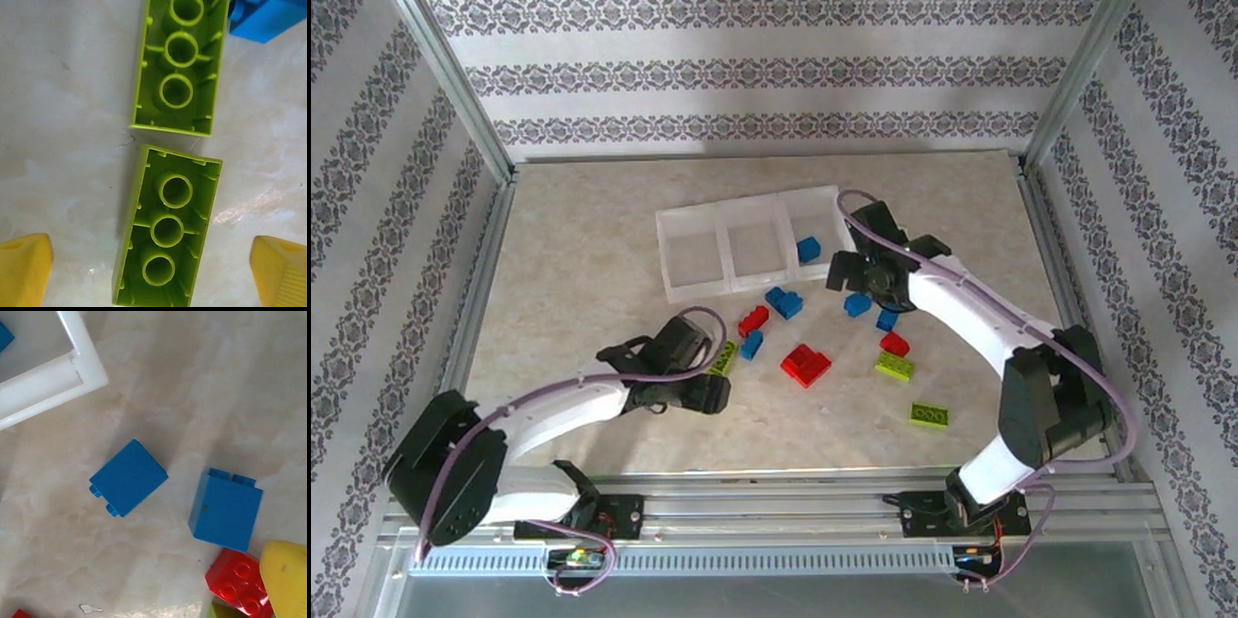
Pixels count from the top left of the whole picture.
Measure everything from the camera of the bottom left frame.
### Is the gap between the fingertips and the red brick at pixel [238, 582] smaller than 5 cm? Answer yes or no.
No.

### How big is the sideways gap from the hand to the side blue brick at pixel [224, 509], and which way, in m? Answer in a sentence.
I need to move sideways to line up with the side blue brick at pixel [224, 509], and the move is 0.061 m right.

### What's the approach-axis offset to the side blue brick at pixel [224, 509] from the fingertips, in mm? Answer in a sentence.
In the pointing direction, the distance still to close between the jaws and the side blue brick at pixel [224, 509] is 65 mm.

